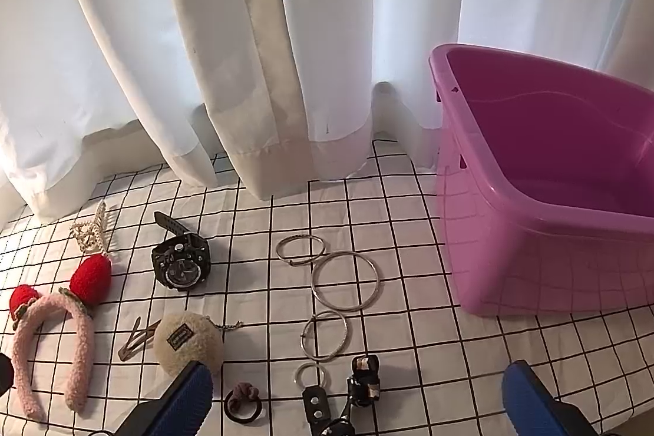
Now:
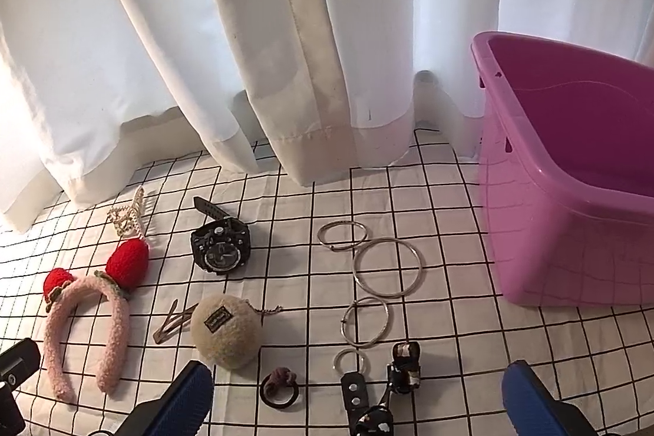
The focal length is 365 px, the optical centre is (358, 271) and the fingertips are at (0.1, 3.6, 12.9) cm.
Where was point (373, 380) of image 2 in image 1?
[334, 393]
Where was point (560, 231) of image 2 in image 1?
[515, 245]
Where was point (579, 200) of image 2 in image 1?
[532, 218]
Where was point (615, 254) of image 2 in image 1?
[573, 264]
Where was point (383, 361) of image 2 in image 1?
[343, 374]
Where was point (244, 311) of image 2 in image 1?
[205, 328]
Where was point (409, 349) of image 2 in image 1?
[368, 362]
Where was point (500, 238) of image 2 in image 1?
[457, 250]
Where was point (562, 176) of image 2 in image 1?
[516, 194]
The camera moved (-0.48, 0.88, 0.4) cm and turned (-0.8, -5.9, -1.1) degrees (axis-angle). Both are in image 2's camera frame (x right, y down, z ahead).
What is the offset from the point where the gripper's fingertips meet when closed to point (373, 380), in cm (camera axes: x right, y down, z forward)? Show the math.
Same point in image 1: (334, 393)
Lens distortion: small
Corrected for the turn = (334, 393) rotated by (0.8, 5.9, 1.1) degrees = (369, 387)
Parallax in y = 387 - 380 = 7 px, too small to triangulate
Depth: about 31.5 cm
Right of the camera: about 1.4 cm
Down from the camera: about 9.7 cm
From the fingertips = (right, down, depth) - fingertips = (1.4, 9.7, 31.5) - (0.1, 3.6, 12.9) = (1.3, 6.1, 18.6) cm
Between the fingers? no
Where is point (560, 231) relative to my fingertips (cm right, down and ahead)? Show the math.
Same point in image 1: (515, 245)
Lens distortion: too large to triangulate
Depth: about 21.3 cm
Right of the camera: about 13.3 cm
Down from the camera: about -2.7 cm
From the fingertips = (right, down, depth) - fingertips = (13.3, -2.7, 21.3) - (0.1, 3.6, 12.9) = (13.2, -6.3, 8.4) cm
Between the fingers? no
